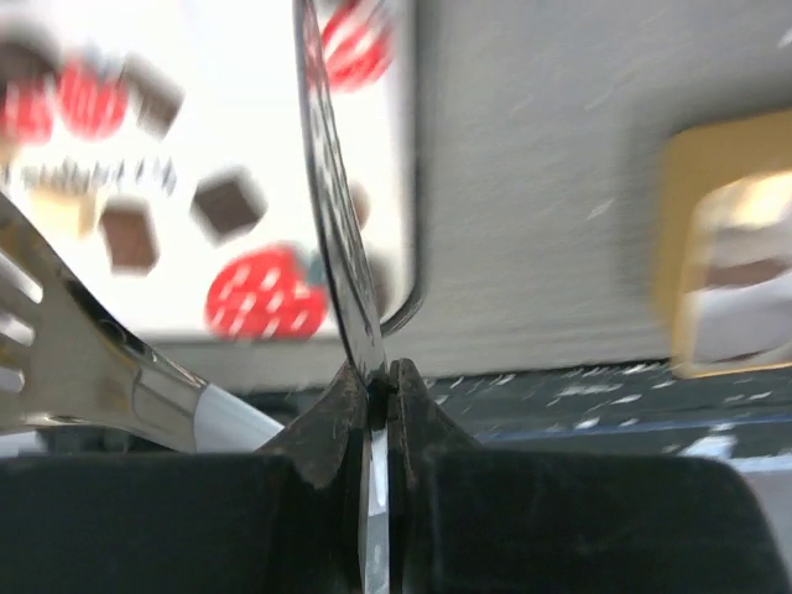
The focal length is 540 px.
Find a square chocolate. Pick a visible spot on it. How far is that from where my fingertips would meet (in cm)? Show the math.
Where the fingertips would meet: pixel (375, 364), depth ~ 14.9 cm
Square chocolate: pixel (225, 207), depth ~ 27.5 cm
Ahead = object depth - fingertip depth = 27.5 - 14.9 = 12.6 cm
Right of the fingertips ~ -7.9 cm
Down from the fingertips ~ -6.6 cm
Total distance = sqrt(ahead**2 + right**2 + down**2) = sqrt(12.6**2 + (-7.9)**2 + (-6.6)**2) = 16.3 cm
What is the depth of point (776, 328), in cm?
28.7
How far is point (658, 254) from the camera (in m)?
0.281
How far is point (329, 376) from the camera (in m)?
0.361
